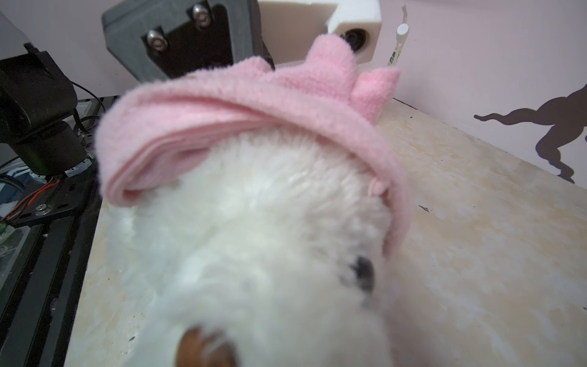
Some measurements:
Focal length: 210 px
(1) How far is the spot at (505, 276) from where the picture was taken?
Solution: Its depth is about 22.7 cm.
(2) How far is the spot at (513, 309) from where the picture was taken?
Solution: Its depth is about 20.3 cm.
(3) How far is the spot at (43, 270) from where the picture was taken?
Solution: Its depth is about 21.2 cm.
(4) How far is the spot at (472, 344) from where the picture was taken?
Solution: Its depth is about 18.1 cm.
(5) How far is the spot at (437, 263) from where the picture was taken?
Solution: Its depth is about 23.4 cm.
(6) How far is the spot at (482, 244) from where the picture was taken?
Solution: Its depth is about 25.6 cm.
